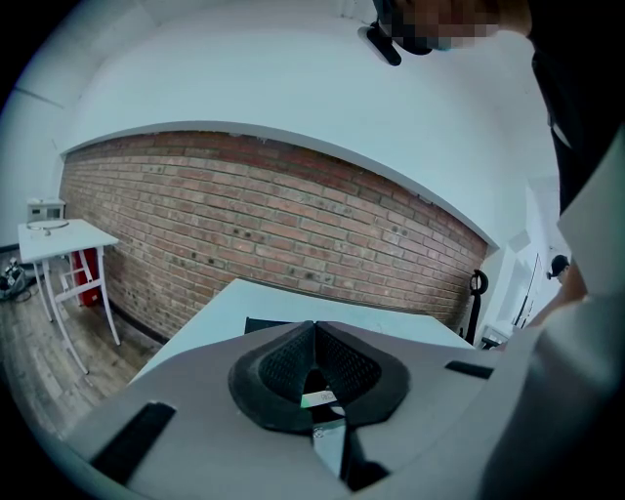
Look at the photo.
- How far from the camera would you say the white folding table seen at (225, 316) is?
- 38 cm
